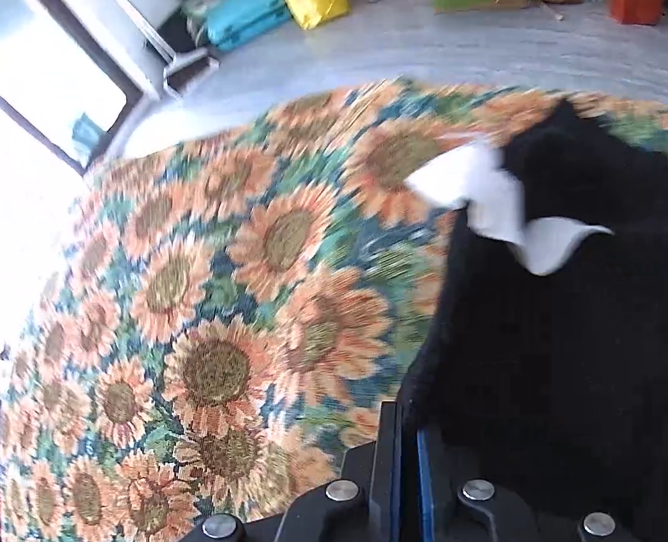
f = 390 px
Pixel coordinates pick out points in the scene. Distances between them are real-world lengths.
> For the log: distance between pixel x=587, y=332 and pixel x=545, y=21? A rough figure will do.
163 cm
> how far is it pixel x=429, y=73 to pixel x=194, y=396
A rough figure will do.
133 cm
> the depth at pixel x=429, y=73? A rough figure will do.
122 cm
